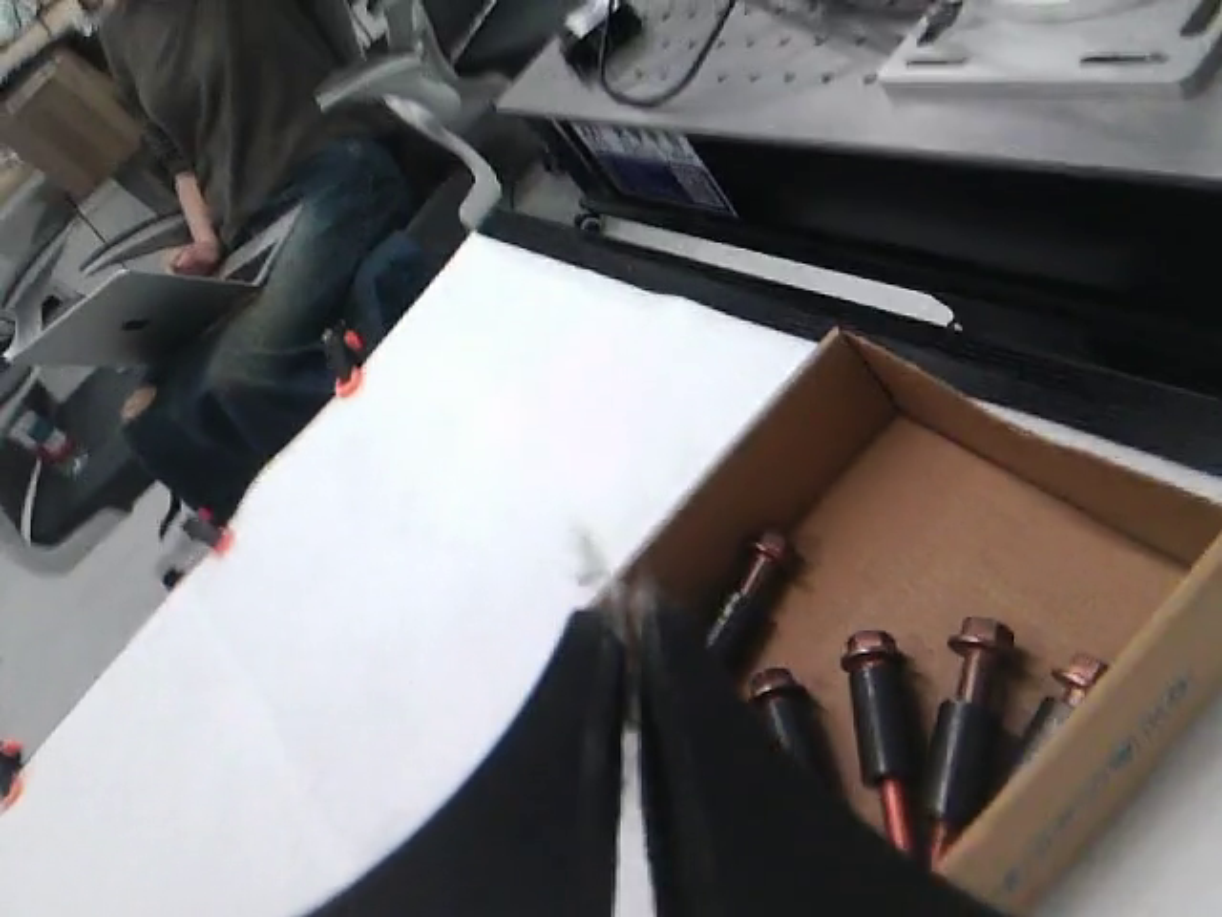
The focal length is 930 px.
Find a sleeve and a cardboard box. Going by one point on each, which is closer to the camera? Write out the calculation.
Sleeve: pixel (159, 142), depth ~ 171.9 cm
Cardboard box: pixel (930, 514), depth ~ 32.8 cm
Comparison: 32.8 < 171.9
Closer to the camera: cardboard box
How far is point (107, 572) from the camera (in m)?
2.287
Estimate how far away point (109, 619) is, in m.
2.146
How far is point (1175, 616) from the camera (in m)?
0.220
